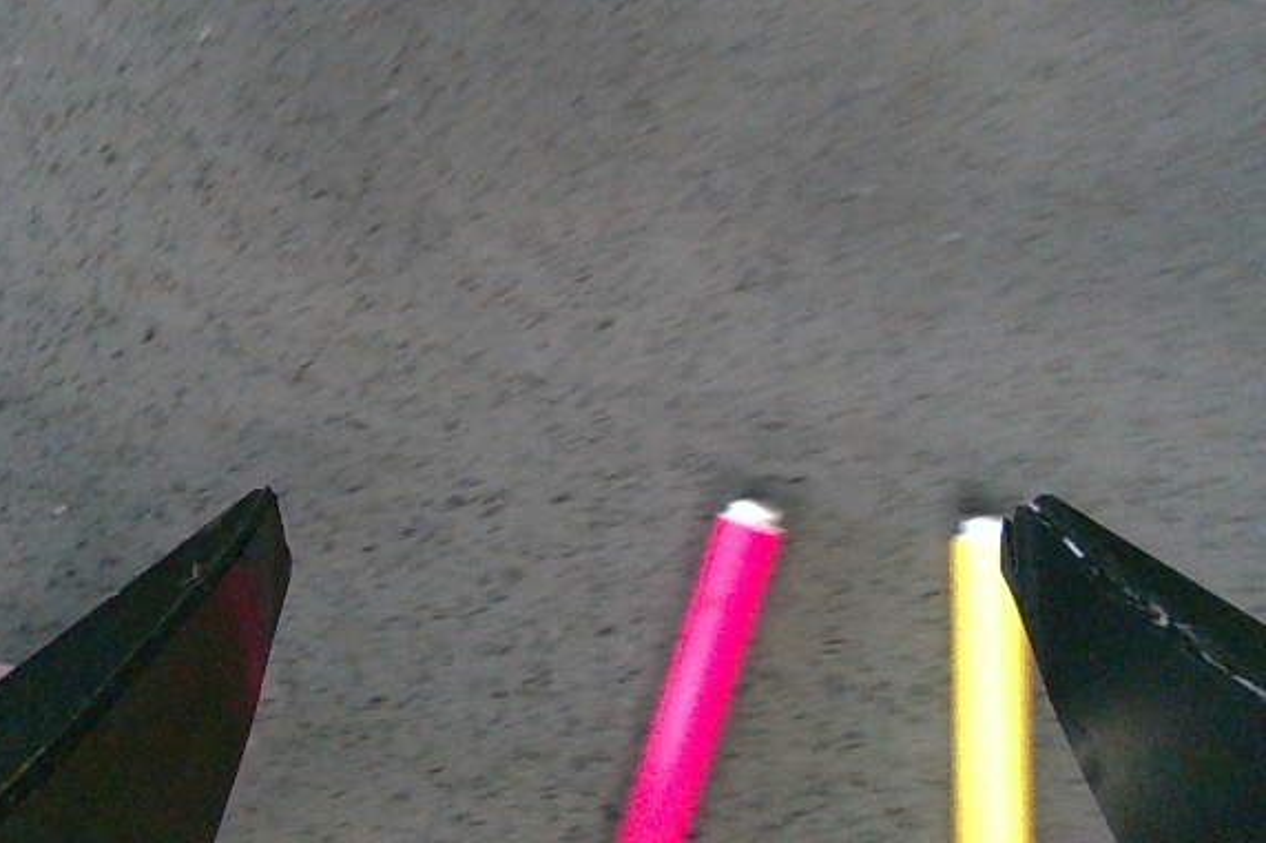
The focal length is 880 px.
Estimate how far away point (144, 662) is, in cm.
7.3
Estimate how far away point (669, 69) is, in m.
0.246
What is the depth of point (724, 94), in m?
0.244
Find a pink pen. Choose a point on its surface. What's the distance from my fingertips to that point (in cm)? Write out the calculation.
Where the fingertips would meet: pixel (627, 521), depth ≈ 10.0 cm
Pink pen: pixel (718, 631), depth ≈ 20.7 cm
Ahead = object depth - fingertip depth = 20.7 - 10.0 = 10.7 cm
Right of the fingertips ≈ 3.0 cm
Down from the fingertips ≈ 5.0 cm
Distance = sqrt(ahead^2 + right^2 + down^2) = sqrt(10.7^2 + 3.0^2 + 5.0^2) = 12.2 cm
